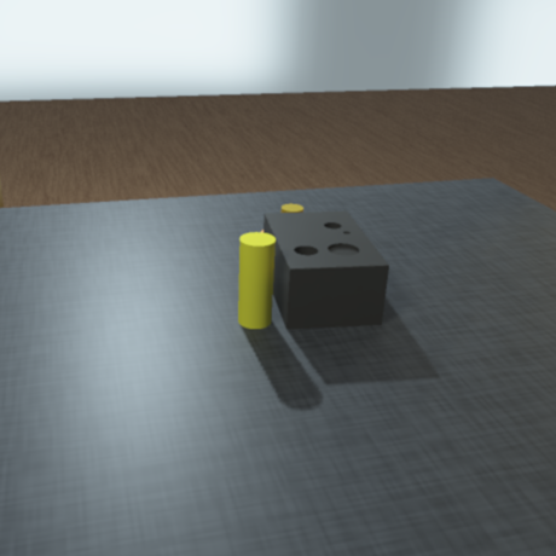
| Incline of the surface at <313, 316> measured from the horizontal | 90 degrees |
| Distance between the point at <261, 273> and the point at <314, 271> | 4.2 cm |
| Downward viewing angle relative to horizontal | 26 degrees |
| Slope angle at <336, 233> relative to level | 6 degrees |
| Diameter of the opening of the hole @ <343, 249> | 2.6 cm |
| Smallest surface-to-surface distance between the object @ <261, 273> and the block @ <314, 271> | 0.9 cm |
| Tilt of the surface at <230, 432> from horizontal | 0 degrees |
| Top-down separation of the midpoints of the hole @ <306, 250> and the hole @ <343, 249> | 3.2 cm |
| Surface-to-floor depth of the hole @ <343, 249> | 0.4 cm |
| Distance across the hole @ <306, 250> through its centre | 2.0 cm |
